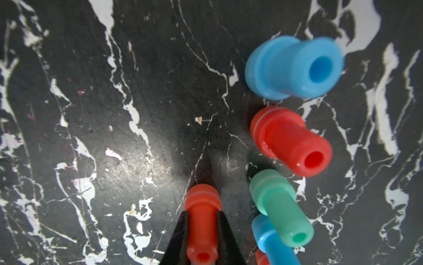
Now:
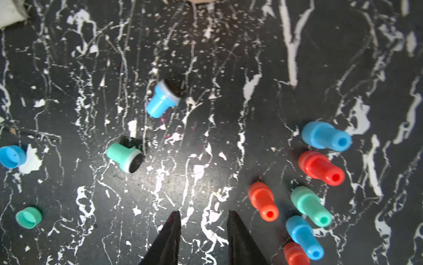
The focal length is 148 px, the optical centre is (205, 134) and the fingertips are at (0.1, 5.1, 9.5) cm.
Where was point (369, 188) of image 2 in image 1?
[378, 146]
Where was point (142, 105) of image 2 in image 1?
out of view
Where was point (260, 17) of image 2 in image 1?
out of view
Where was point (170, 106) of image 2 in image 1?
out of view
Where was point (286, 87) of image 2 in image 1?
out of view
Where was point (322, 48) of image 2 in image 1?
out of view
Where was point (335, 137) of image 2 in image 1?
[301, 60]
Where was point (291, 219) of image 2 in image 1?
[257, 218]
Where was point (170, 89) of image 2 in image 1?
out of view
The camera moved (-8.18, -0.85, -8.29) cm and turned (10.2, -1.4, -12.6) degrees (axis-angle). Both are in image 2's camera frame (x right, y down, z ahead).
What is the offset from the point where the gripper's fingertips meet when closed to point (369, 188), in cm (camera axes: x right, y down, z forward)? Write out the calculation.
In image 1: (378, 146)
Lens distortion: small, but non-square pixels can throw off triangulation
Depth by eye ≈ 17.9 cm
Right of the camera ≈ 20.0 cm
Down from the camera ≈ 6.1 cm
Offset = (right, down, depth) − fingertips = (20.0, 6.1, 17.9) − (0.1, 5.1, 9.5) = (19.9, 1.0, 8.4) cm
Would closing now pinch that exact spot? no
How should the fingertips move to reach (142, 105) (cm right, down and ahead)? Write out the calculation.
In image 1: out of view, so can't triangulate
Depth by eye ≈ 17.0 cm
Right of the camera ≈ -7.3 cm
Down from the camera ≈ -3.1 cm
Offset = (right, down, depth) − fingertips = (-7.3, -3.1, 17.0) − (0.1, 5.1, 9.5) = (-7.4, -8.2, 7.5) cm
Would closing now pinch that exact spot? no
